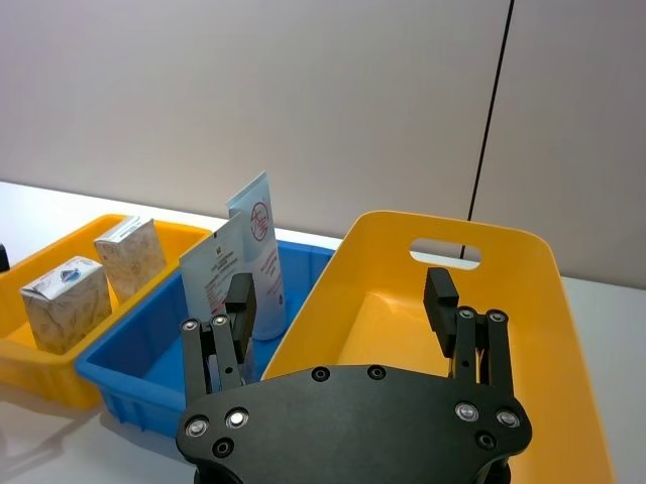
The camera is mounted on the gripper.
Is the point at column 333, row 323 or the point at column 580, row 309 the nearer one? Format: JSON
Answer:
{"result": "point at column 333, row 323"}
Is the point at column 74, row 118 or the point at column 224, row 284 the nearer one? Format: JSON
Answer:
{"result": "point at column 224, row 284"}
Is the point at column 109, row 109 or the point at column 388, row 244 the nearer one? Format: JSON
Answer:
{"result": "point at column 388, row 244"}
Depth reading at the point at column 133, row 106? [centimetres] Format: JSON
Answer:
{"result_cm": 63.9}
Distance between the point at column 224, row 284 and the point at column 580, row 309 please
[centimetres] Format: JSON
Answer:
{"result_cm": 43.3}
